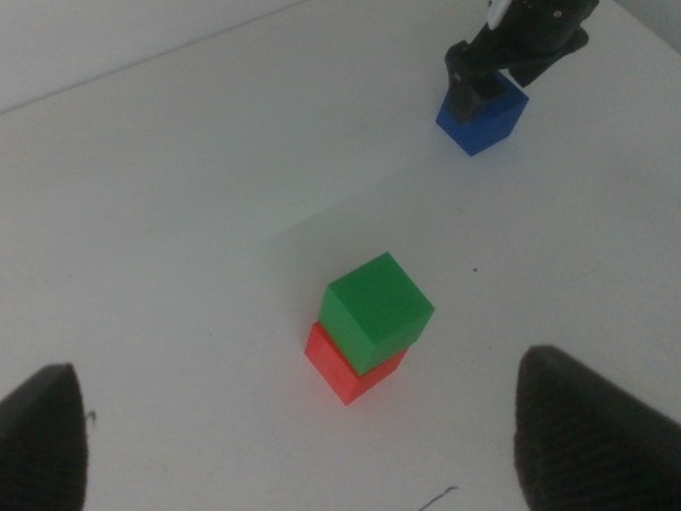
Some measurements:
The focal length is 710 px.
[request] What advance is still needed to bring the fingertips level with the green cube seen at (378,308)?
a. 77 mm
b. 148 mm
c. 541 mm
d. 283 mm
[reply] d.
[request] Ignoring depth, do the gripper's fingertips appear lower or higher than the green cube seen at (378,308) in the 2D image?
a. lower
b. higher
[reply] a.
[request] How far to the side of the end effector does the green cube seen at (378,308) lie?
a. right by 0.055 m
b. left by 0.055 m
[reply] a.
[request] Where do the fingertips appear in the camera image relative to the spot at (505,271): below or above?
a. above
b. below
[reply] b.
